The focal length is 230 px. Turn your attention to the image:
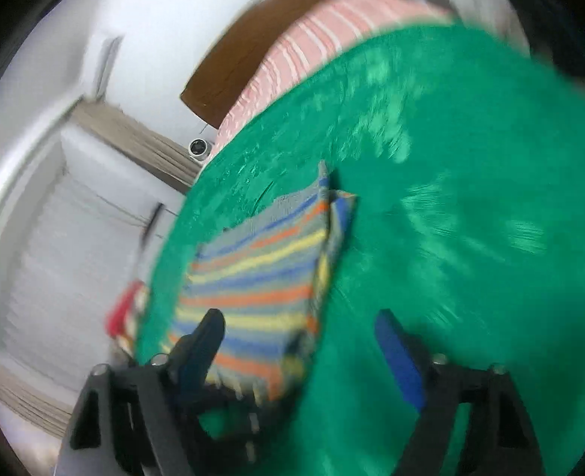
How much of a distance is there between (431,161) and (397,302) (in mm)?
127

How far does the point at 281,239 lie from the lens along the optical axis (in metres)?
0.292

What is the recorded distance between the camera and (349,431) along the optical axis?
0.117 metres

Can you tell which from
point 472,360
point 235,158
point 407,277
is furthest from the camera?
point 235,158

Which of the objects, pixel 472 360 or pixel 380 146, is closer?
pixel 472 360

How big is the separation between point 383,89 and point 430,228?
0.269m

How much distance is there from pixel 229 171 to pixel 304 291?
0.641 meters

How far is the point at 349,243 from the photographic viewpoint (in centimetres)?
20.6

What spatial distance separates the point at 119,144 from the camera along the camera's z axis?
183.0 cm

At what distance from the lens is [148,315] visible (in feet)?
2.487

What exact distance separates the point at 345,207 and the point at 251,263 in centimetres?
16.2

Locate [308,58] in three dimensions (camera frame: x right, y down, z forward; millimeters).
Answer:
(69, -868, 868)

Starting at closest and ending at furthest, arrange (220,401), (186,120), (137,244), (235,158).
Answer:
(220,401)
(235,158)
(186,120)
(137,244)

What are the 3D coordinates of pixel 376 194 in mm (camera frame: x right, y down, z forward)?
(79, -42, 207)

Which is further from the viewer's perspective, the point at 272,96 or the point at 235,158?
the point at 272,96

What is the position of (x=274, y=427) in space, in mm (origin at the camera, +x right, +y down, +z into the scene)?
(-18, 171, 157)

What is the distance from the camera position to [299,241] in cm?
25.8

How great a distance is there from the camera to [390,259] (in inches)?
6.54

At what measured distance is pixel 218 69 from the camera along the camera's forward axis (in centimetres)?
134.1

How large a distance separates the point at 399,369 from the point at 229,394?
7.74 inches

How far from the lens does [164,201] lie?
226.0 centimetres

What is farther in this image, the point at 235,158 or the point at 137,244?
the point at 137,244

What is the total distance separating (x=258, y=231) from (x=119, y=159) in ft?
8.511
